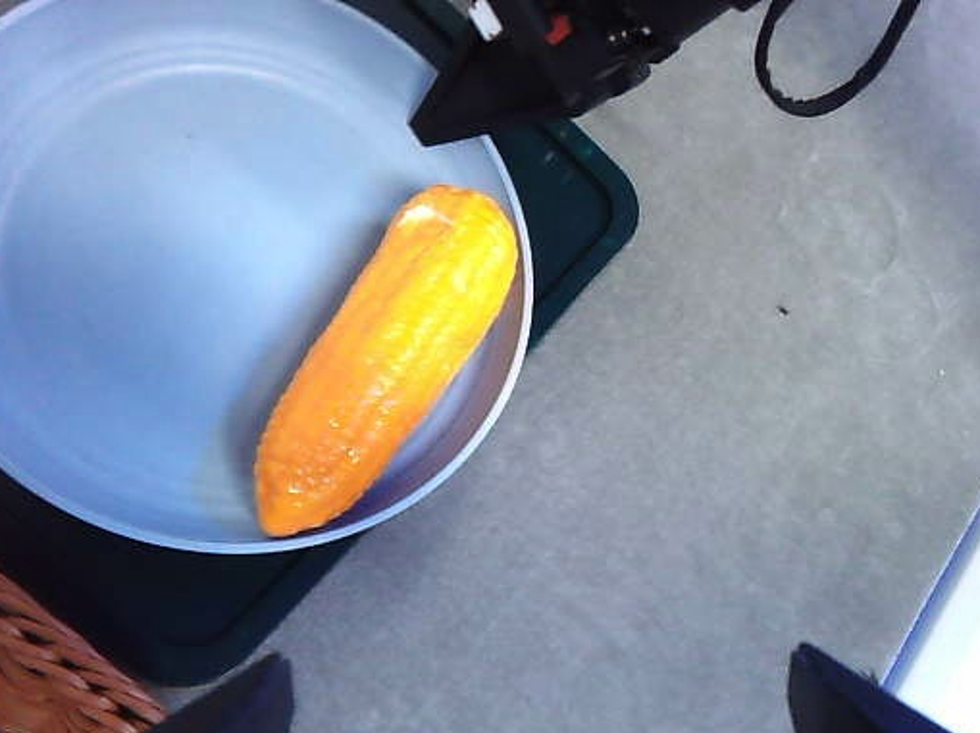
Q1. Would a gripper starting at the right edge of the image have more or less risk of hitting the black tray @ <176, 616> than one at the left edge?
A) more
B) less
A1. B) less

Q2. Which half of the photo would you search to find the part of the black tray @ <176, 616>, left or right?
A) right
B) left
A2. B) left

